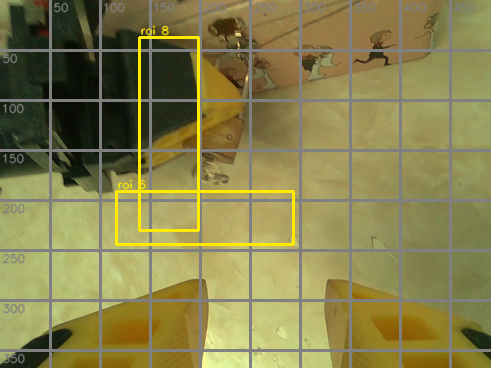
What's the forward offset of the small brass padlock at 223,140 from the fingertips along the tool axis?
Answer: 0.101 metres
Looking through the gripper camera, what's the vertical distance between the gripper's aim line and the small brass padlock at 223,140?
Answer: 0.010 metres up
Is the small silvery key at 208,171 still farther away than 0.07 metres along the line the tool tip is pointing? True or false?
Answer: True
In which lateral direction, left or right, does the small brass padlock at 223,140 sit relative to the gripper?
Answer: Left
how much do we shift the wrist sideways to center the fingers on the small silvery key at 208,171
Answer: 0.032 metres left
